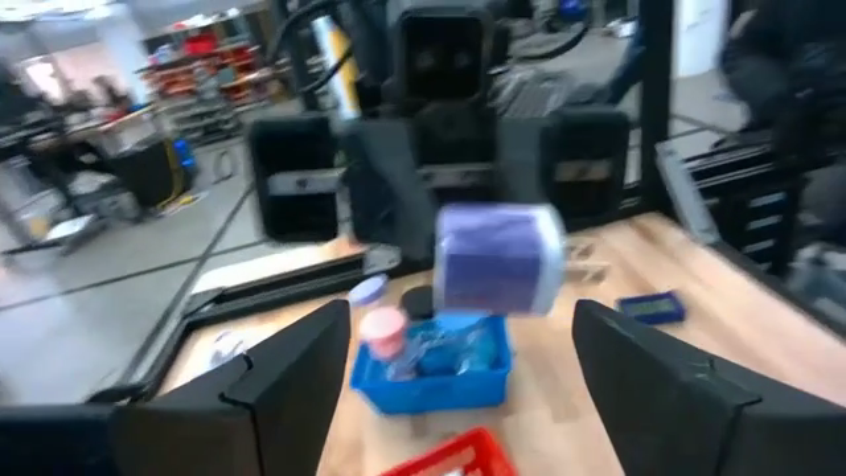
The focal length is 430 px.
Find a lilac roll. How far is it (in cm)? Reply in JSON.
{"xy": [499, 258], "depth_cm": 11.9}
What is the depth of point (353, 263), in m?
0.665
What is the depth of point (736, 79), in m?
1.157
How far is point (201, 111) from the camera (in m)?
4.520
